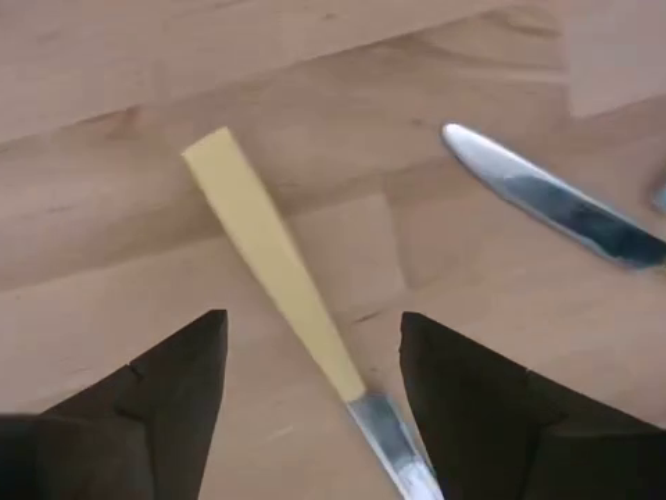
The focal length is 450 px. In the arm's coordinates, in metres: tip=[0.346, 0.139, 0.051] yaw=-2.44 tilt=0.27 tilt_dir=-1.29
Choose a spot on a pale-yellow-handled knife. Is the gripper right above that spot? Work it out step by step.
Pale-yellow-handled knife: pixel (271, 260)
Where the gripper would land: (290, 287)
Error right in the image ≈ -0.007 m
Error up in the image ≈ 0.010 m
Image right, in the arm's axes = (cos(yaw), sin(yaw)) = (cos(-2.44), sin(-2.44)) = (-0.764, -0.645)
Image up, in the arm's axes = (-sin(yaw), cos(yaw)) = (0.645, -0.764)
Move = error right * image right + error up * image up = -0.007 * (-0.764, -0.645) + 0.010 * (0.645, -0.764) = (0.012, -0.003) m
New position = tip + move = (0.346, 0.139) + (0.012, -0.003) = (0.358, 0.136) m
Distance to move = sqrt(0.012^2 + (-0.003)^2) = 0.012 m
Lined up (within 0.02 m)? 0.012 < 0.02, so yes
